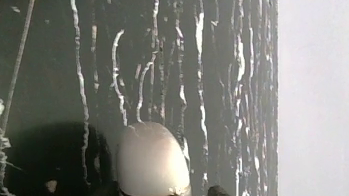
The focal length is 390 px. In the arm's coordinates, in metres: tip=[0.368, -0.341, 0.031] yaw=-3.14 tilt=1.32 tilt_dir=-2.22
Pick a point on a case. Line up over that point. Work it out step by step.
Case: at (154, 189)
Going straight down, the gripper lands at: (109, 190)
Error right in the image ≈ -0.031 m (measured parallel to the ground, though from here the point appears right of the landing spot)
Error up in the image ≈ 0.004 m
Image right, in the arm's axes = (cos(yaw), sin(yaw)) = (cos(-3.14), sin(-3.14)) = (-1.000, -0.002)
Image up, in the arm's axes = (-sin(yaw), cos(yaw)) = (0.002, -1.000)
Move = error right × image right + error up × image up = -0.031 × (-1.000, -0.002) + 0.004 × (0.002, -1.000) = (0.031, -0.004) m
Goal = tip + move = (0.368, -0.341) + (0.031, -0.004) = (0.399, -0.345) m
Distance to move = √(0.031² + (-0.004)²) = 0.031 m
Lined up already (within 0.02 m)? 0.031 ≥ 0.02, so no
